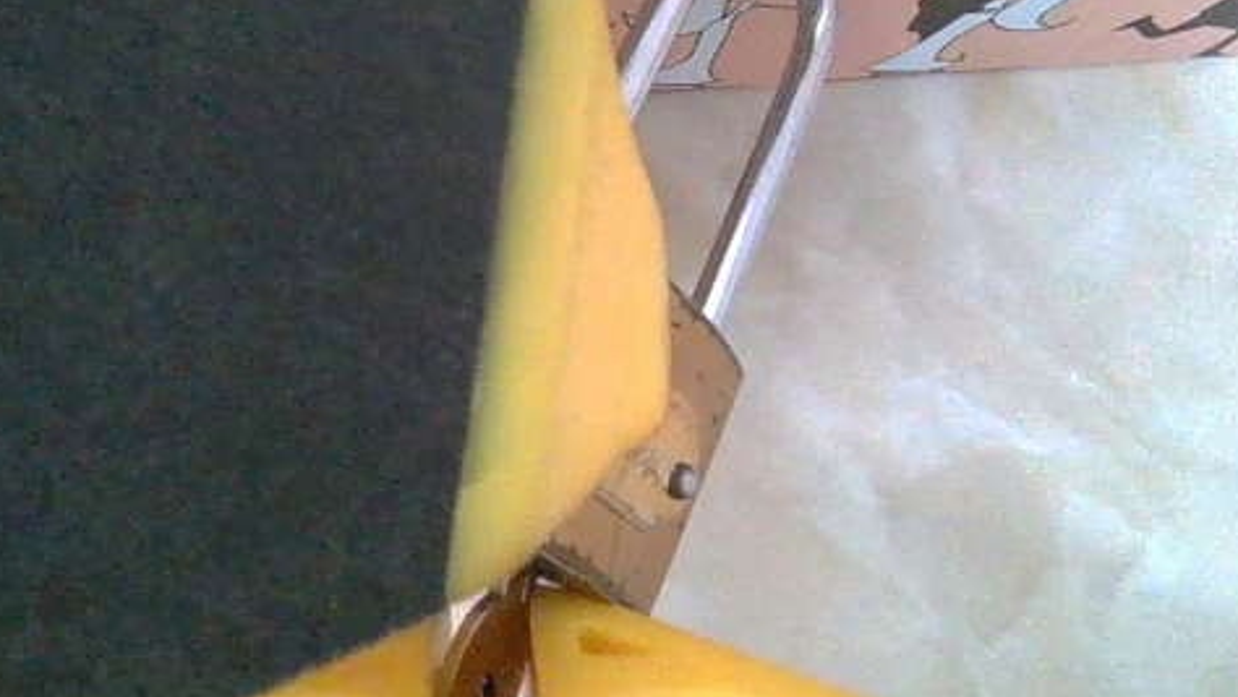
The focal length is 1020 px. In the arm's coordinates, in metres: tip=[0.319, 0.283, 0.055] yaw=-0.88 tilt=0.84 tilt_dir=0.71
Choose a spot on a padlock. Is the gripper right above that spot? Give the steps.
Padlock: at (615, 546)
Going straight down, the gripper lands at: (504, 634)
Error right in the image ≈ 0.010 m
Error up in the image ≈ 0.006 m
Image right, in the arm's axes = (cos(yaw), sin(yaw)) = (cos(-0.88), sin(-0.88)) = (0.637, -0.771)
Image up, in the arm's axes = (-sin(yaw), cos(yaw)) = (0.771, 0.637)
Move = error right × image right + error up × image up = 0.010 × (0.637, -0.771) + 0.006 × (0.771, 0.637) = (0.011, -0.004) m
Goal = tip + move = (0.319, 0.283) + (0.011, -0.004) = (0.330, 0.279) m
Length of the move = √(0.011² + (-0.004)²) = 0.012 m
Lined up (within 0.02 m)? 0.012 < 0.02, so yes
